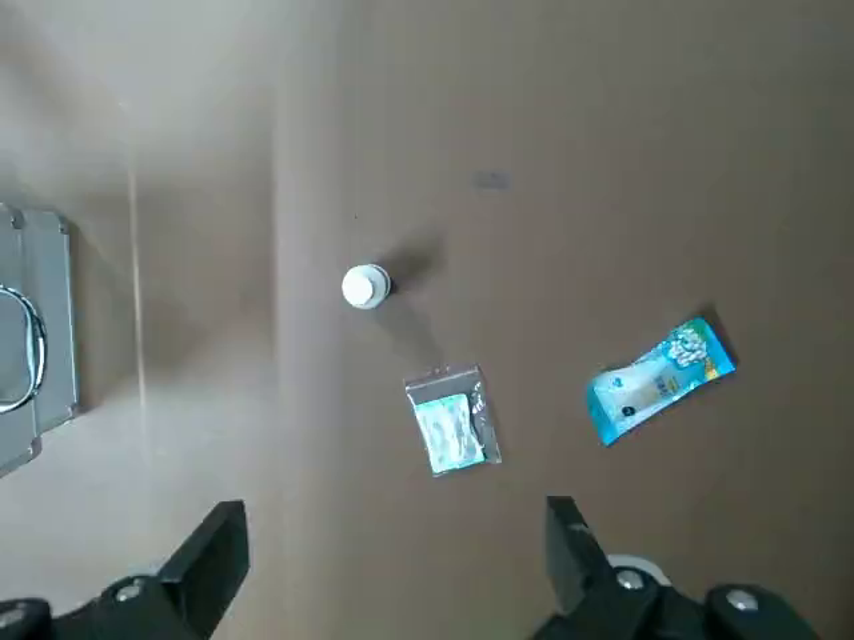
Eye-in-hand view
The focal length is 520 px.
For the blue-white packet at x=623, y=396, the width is 64 millimetres.
